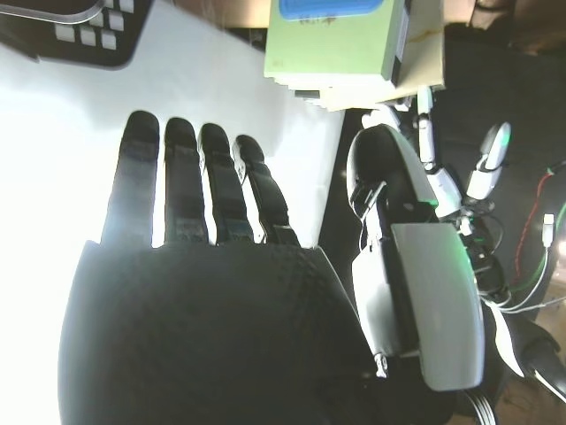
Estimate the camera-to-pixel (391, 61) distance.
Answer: 35.2 cm or so.
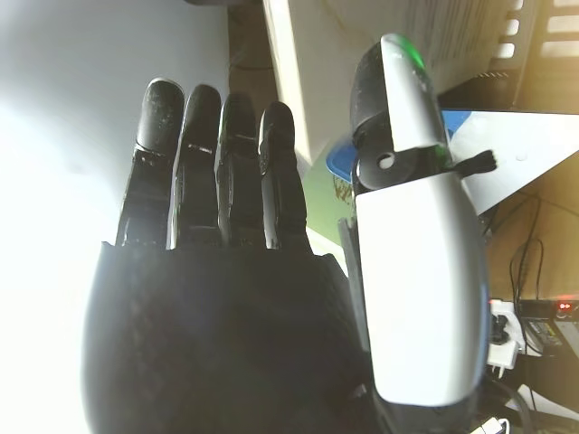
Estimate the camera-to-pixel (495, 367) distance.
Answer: 76.9 cm or so.
